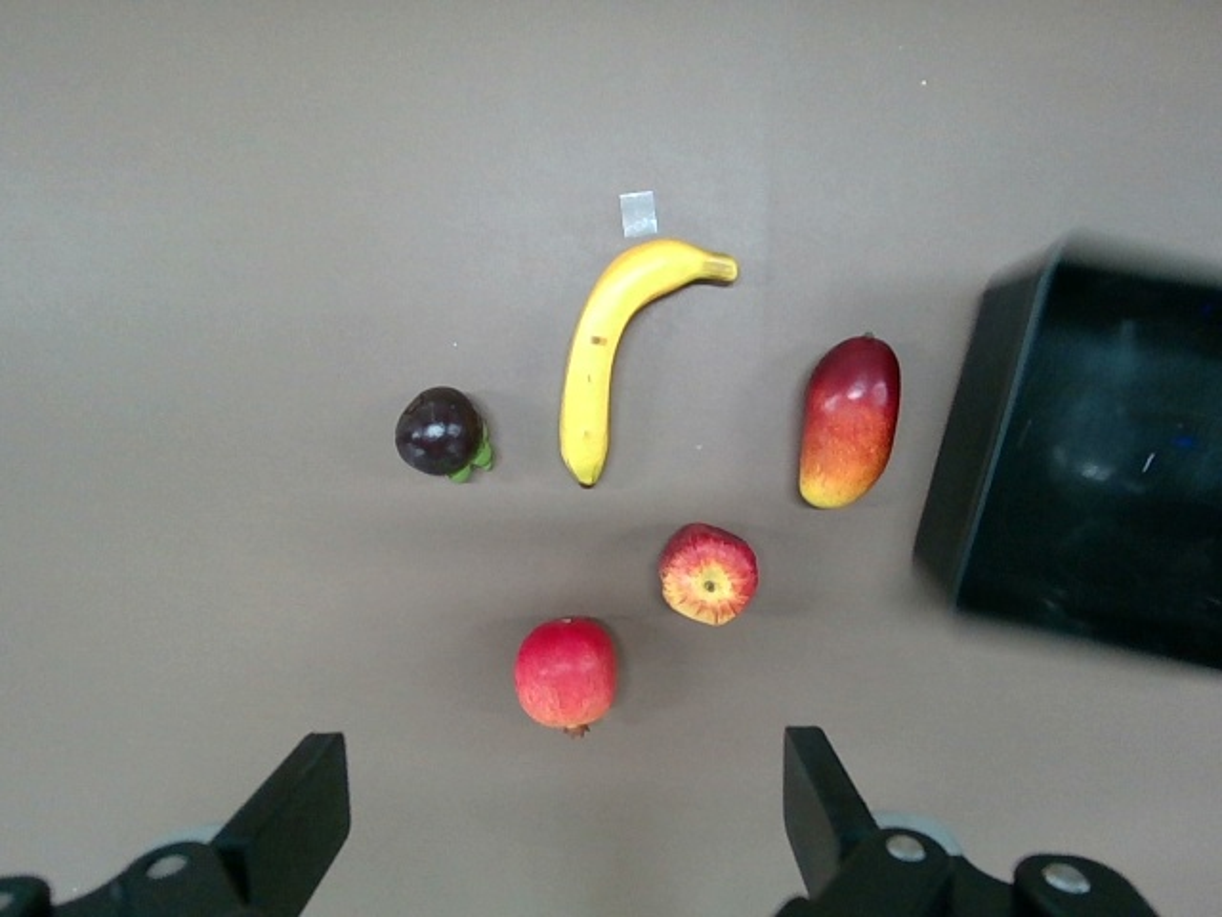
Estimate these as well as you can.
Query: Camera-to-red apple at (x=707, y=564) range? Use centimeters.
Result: 50.4 cm.
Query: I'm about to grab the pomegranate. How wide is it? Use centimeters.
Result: 7.1 cm.
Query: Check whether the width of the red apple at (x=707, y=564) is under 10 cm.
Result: Yes.
